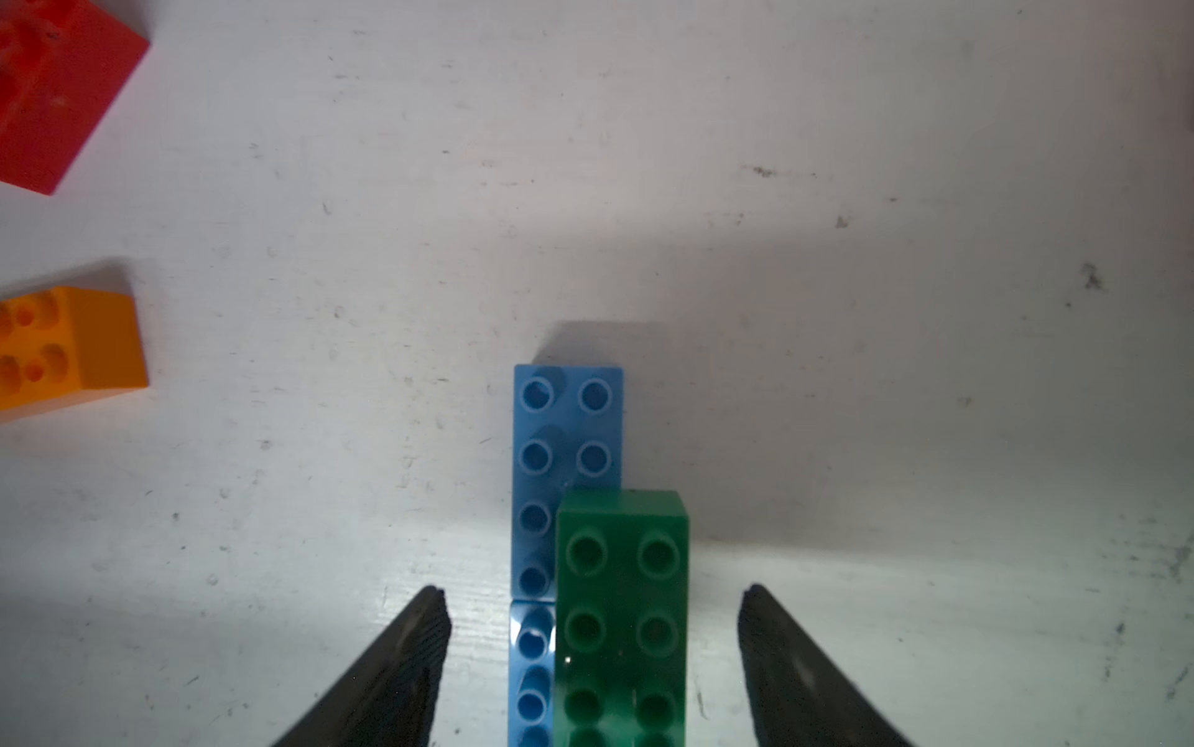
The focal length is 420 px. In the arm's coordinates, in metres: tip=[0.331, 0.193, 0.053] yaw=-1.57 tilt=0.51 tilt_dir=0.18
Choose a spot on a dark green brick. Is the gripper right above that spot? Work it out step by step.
Dark green brick: pixel (620, 620)
Going straight down, the gripper lands at: (597, 603)
Gap right in the image ≈ 0.005 m
Gap up in the image ≈ -0.004 m
Image right, in the arm's axes = (cos(yaw), sin(yaw)) = (cos(-1.57), sin(-1.57)) = (0.001, -1.000)
Image up, in the arm's axes = (-sin(yaw), cos(yaw)) = (1.000, 0.001)
Move = gap right × image right + gap up × image up = 0.005 × (0.001, -1.000) + (-0.004) × (1.000, 0.001) = (-0.004, -0.005) m
New position = tip + move = (0.331, 0.193) + (-0.004, -0.005) = (0.327, 0.188) m
Distance to move = √((-0.004)² + (-0.005)²) = 0.006 m
Lined up (within 0.02 m)? 0.006 < 0.02, so yes
